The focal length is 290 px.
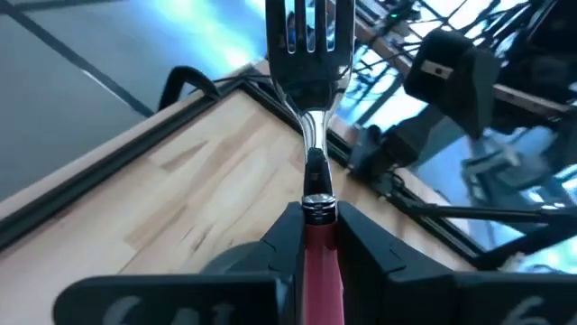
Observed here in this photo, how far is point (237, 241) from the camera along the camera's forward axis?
425 millimetres

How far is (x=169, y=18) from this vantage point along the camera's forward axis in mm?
2303

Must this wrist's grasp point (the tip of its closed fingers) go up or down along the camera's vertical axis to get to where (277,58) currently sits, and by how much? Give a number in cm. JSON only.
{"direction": "up", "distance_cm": 6.0}

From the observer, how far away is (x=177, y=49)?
211.3 cm

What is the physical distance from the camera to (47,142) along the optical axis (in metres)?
1.248

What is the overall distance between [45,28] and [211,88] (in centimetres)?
174.2

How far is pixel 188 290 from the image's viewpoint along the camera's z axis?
35 mm

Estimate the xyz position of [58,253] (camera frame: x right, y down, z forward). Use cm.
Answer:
(-24.7, 9.2, 30.6)

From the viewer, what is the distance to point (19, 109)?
1271 mm

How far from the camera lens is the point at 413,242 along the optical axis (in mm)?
647

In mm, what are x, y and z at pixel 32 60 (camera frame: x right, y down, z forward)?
(-1305, -531, 1455)

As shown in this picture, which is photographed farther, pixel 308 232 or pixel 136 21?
pixel 136 21

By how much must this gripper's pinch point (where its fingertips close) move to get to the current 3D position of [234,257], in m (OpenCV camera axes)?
(-0.086, 0.105, 0.284)

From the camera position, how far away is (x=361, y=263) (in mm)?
74

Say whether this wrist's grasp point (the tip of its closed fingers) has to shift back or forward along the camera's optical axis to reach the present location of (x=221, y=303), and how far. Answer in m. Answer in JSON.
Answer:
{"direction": "back", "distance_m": 0.074}

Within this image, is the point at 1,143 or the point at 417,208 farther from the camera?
the point at 1,143

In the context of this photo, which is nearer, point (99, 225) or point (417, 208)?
point (99, 225)

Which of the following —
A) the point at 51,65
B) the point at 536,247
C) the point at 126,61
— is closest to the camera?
the point at 536,247

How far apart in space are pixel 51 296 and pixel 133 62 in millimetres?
1861

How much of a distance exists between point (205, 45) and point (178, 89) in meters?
2.010

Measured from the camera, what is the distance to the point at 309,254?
97 millimetres

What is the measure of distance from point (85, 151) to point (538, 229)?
1629 mm

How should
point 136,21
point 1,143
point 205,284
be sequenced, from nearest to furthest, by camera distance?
1. point 205,284
2. point 1,143
3. point 136,21

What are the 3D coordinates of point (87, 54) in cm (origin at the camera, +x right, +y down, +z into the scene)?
(-116.9, -63.8, 166.0)

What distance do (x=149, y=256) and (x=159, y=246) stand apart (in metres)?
0.018

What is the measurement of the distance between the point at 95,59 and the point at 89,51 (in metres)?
0.064

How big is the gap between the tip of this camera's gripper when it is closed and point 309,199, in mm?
17
